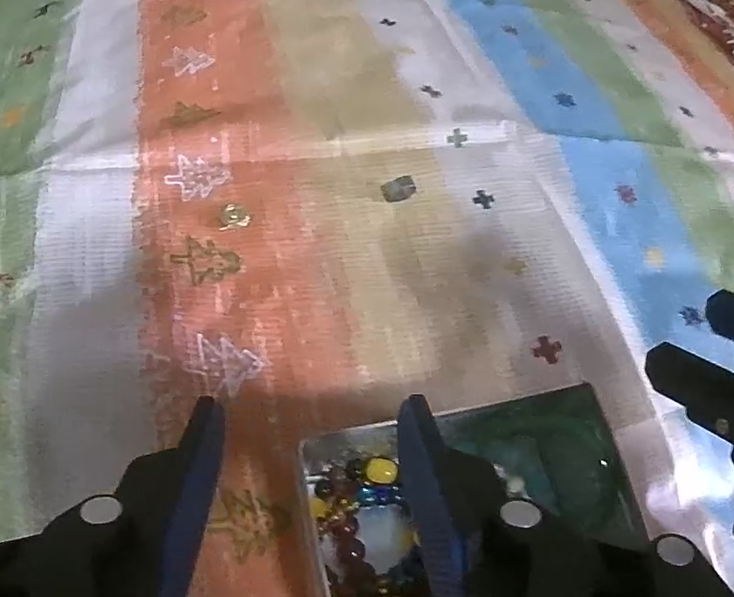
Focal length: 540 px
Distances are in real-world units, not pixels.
point [603, 425] to point [646, 407] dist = 9.5cm
distance from camera to point [587, 161] = 40.8cm
viewer distance to point [646, 407] = 29.3cm
point [287, 457] depth from viewpoint = 25.4cm
more remote of point [22, 407] and point [445, 186] = point [445, 186]
camera-to-point [16, 191] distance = 29.0cm
